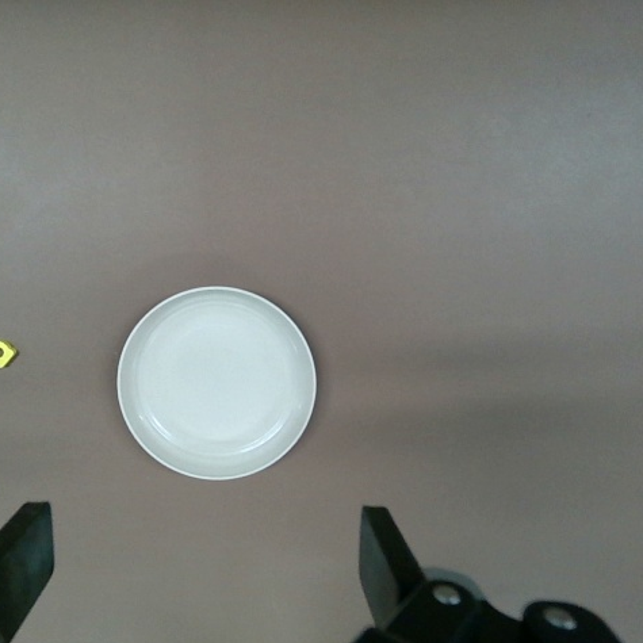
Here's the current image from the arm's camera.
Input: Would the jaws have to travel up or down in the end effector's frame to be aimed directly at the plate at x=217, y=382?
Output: down
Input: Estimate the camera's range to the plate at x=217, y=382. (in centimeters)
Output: about 54.2 cm
